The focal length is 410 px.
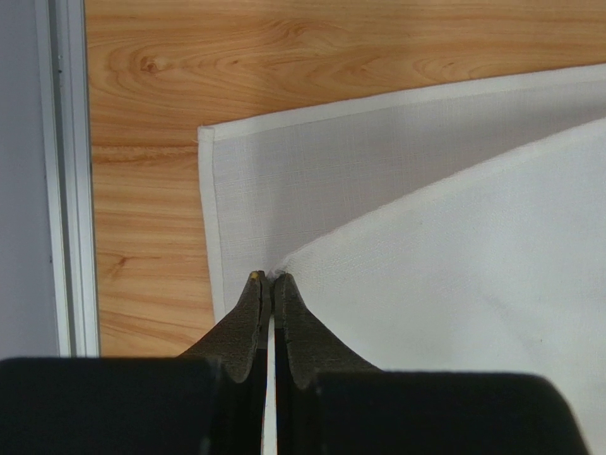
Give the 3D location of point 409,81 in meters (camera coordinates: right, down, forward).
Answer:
(0.060, -0.083, 0.238)

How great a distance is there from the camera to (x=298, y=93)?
0.238 meters

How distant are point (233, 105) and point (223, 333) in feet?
0.588

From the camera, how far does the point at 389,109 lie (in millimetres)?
241

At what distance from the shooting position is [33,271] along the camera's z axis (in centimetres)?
28.6

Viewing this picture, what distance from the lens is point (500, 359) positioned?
26.3 centimetres

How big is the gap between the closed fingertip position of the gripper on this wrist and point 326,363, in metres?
0.116

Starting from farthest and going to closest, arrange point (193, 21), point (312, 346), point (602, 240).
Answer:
point (602, 240) > point (193, 21) > point (312, 346)

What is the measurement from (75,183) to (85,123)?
4.6 cm

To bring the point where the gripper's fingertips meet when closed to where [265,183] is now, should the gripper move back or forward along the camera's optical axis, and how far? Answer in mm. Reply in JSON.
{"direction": "forward", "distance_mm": 102}

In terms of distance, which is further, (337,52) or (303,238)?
(303,238)

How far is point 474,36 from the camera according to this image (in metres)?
0.233

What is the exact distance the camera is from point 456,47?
0.768ft

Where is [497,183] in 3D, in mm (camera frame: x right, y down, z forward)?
(113, -26, 247)

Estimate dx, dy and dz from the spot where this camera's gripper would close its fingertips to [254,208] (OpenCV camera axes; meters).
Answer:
(-0.019, -0.032, 0.105)

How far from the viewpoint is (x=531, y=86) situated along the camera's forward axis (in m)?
0.239

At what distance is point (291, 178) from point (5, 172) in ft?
0.626

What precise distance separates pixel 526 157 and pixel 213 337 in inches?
8.93

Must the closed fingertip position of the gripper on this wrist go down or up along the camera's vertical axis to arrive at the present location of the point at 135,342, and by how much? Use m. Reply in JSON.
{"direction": "down", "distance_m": 0.059}

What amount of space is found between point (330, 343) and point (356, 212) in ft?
0.564

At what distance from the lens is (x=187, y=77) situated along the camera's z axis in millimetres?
235

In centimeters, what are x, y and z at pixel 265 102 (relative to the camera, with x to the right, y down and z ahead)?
(-2.2, -7.3, 23.9)

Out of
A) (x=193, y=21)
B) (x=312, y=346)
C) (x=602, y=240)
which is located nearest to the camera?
(x=312, y=346)

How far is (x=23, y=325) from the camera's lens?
0.906ft

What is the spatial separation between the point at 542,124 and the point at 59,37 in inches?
12.07

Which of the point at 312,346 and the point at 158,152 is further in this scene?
the point at 158,152

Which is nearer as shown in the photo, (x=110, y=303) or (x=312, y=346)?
(x=312, y=346)
